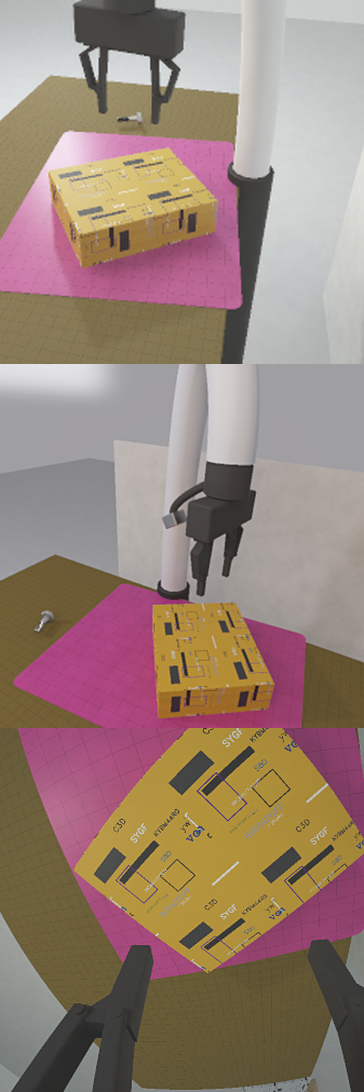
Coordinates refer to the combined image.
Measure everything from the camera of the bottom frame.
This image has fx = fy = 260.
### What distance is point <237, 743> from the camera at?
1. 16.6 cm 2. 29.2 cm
1

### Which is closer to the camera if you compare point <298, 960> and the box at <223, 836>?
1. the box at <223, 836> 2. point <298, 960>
1

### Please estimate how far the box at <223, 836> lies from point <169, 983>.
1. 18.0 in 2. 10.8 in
2

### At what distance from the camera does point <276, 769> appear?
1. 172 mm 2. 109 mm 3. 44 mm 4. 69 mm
1

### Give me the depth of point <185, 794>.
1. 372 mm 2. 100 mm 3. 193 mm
3

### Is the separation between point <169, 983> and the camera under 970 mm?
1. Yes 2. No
1

